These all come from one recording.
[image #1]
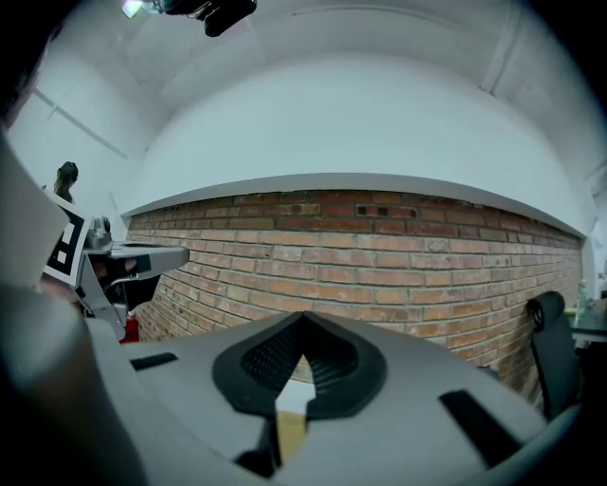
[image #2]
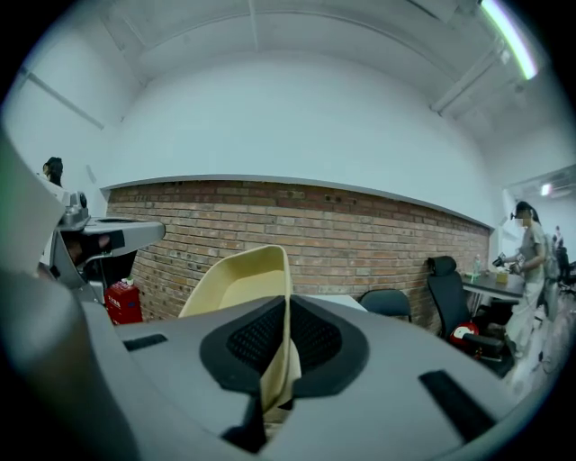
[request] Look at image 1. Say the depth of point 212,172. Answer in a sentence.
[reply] It's about 51 centimeters away.
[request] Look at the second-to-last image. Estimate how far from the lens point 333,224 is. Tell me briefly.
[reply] Close to 49 centimeters.
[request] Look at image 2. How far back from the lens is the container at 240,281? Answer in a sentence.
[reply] The camera is 18 centimeters from the container at 240,281.
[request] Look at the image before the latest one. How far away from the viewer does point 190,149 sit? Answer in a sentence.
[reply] The camera is 64 centimeters from point 190,149.
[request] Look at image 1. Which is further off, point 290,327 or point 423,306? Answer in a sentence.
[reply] Point 423,306 is the farther one.
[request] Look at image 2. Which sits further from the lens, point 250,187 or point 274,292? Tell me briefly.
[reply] point 250,187
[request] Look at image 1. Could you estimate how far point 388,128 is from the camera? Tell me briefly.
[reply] Around 38 centimeters.
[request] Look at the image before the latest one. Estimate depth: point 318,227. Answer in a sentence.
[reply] It's roughly 50 centimeters from the lens.
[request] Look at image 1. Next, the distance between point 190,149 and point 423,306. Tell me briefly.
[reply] Approximately 134 centimeters.
